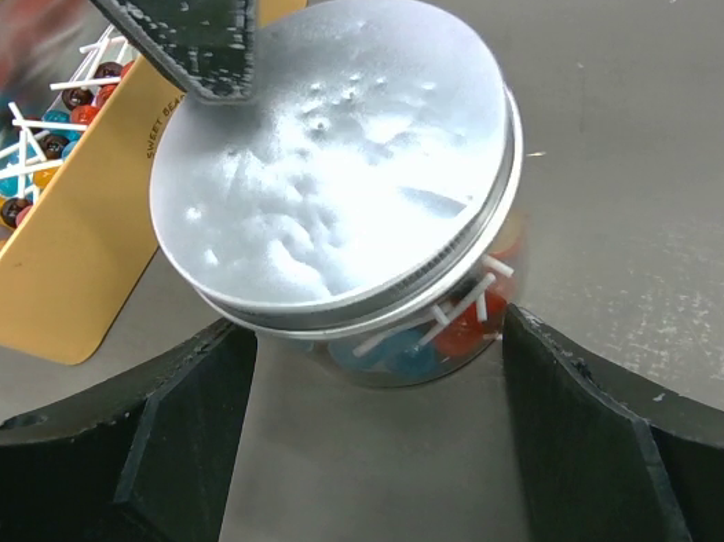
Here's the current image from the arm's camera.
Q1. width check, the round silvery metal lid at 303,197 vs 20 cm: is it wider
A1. No

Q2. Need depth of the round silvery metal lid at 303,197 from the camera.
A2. The round silvery metal lid at 303,197 is at a depth of 108 mm.

